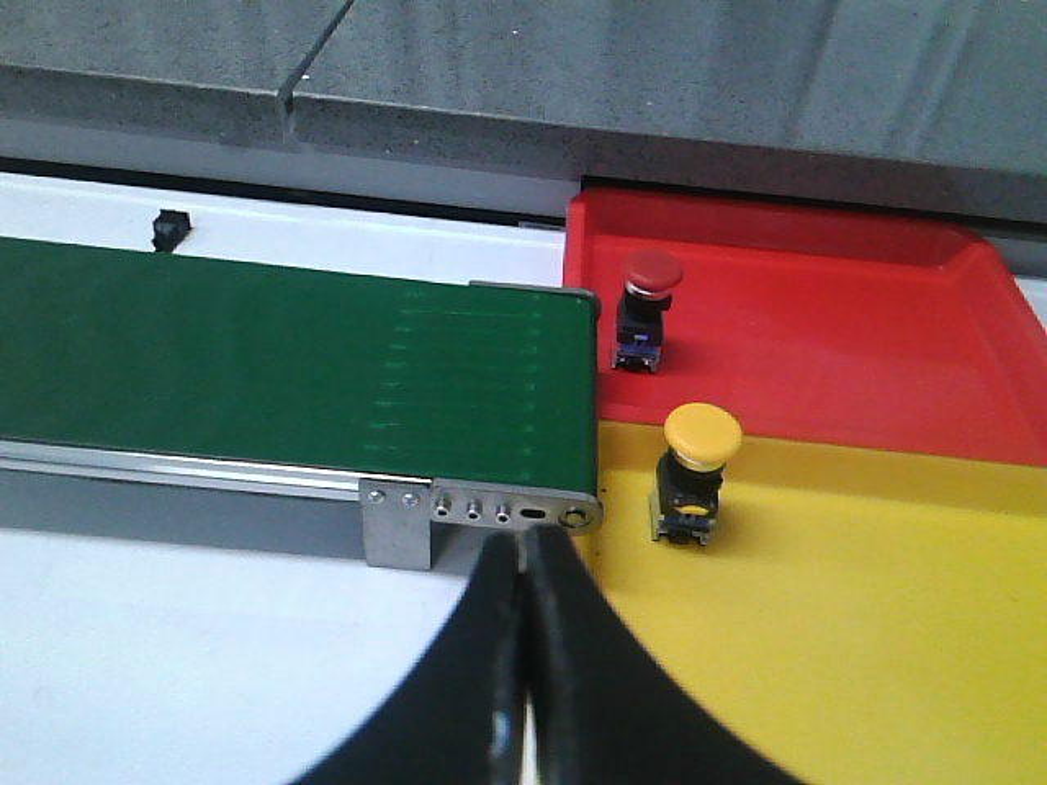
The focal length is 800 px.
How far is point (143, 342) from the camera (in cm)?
42.2
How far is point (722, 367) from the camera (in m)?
0.540
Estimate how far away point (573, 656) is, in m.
0.079
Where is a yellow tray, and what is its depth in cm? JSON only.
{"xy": [856, 622], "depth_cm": 40.4}
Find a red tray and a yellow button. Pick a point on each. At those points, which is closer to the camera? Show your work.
Red tray: pixel (835, 326), depth: about 57.9 cm
Yellow button: pixel (704, 434), depth: about 39.0 cm
Depths: 39.0 < 57.9
Closer to the camera: yellow button
